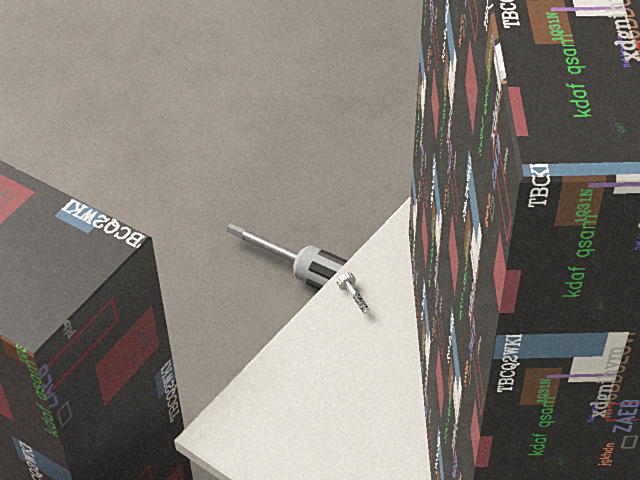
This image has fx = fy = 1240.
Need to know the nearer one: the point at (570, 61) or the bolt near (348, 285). the point at (570, 61)
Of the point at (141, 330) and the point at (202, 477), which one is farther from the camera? the point at (202, 477)
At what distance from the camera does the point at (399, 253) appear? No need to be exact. about 49 centimeters
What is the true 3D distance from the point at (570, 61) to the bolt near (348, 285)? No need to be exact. about 23 centimeters
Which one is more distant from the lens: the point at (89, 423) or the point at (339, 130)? the point at (339, 130)
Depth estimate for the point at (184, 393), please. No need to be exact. about 59 centimeters
